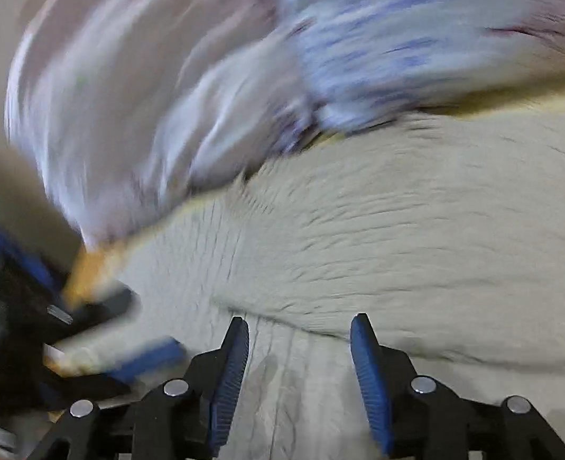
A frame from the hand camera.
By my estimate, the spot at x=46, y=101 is 296 millimeters from the camera.
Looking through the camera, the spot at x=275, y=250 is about 237 millimeters away.
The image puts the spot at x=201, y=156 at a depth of 324 millimeters.
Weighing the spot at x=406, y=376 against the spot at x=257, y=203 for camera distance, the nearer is the spot at x=406, y=376.
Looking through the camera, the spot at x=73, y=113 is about 303 millimeters away.
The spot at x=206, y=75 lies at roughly 283 millimeters from the camera.
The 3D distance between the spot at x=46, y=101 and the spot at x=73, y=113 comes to 51 millimeters.
